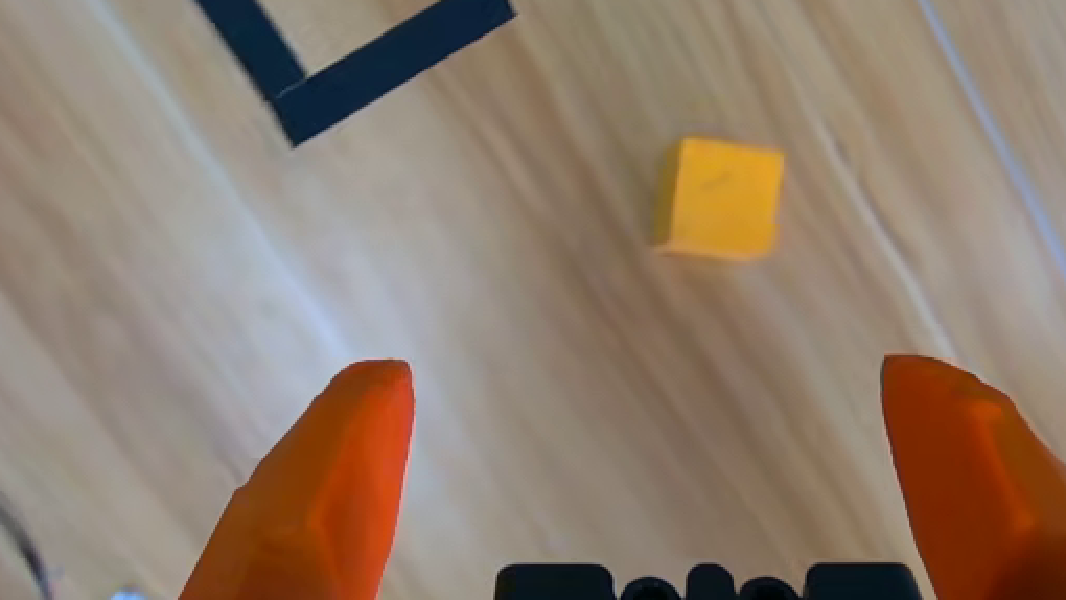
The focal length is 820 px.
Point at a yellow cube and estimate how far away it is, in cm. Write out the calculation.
Pixel: (722, 197)
Opposite edges: (711, 258), (725, 141)
Apparent size = √((725 − 711)² + (258 − 141)²) = 118 px
Actual size ≈ 4.3 cm
Depth = focal length × actual size / apparent size = 820 × 4.3 / 118 = 29.9 cm
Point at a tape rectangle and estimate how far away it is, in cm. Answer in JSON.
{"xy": [402, 72], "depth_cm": 31.9}
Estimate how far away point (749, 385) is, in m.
0.351
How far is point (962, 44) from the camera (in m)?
0.352
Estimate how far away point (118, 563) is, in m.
0.317
